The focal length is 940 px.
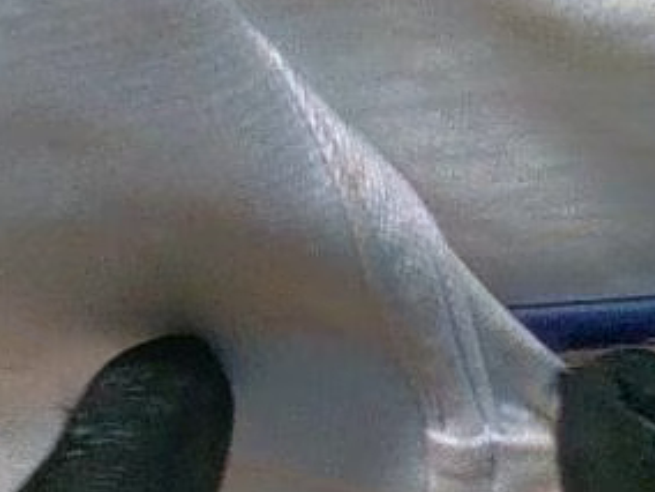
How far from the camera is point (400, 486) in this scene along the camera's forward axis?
0.109m

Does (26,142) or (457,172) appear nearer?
(26,142)

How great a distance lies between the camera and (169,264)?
0.090 meters

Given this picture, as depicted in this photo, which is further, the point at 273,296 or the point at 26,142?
the point at 273,296

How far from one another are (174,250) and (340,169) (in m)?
0.017

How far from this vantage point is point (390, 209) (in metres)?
0.090

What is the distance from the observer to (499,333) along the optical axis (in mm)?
99

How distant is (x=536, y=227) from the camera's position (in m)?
0.106

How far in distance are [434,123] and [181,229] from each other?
31 mm

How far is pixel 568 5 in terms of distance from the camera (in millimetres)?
94

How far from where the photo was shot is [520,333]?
100 millimetres

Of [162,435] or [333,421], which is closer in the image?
[162,435]

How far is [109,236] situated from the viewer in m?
0.084

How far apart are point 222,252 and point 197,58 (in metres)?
0.021

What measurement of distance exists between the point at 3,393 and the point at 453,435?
0.174 ft

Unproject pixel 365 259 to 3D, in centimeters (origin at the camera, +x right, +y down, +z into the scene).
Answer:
(0.4, 0.1, 8.9)

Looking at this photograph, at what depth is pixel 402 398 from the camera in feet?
0.335

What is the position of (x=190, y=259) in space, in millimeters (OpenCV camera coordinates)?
(-13, 1, 89)

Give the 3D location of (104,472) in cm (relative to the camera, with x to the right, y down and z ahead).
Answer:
(-1.7, 1.7, 7.0)
